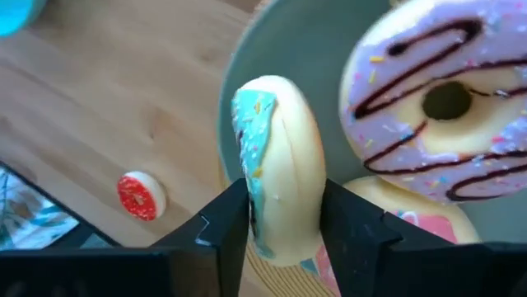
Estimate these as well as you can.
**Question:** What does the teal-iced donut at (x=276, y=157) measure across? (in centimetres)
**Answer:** 2.8 cm.

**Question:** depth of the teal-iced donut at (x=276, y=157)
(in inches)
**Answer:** 3.5 in.

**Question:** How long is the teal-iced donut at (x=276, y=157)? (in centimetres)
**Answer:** 7.2 cm.

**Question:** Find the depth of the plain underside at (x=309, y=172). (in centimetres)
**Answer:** 9.0 cm.

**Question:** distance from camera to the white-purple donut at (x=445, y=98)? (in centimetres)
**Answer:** 10.6 cm.

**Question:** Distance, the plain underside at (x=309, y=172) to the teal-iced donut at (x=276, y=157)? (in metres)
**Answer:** 0.012 m.

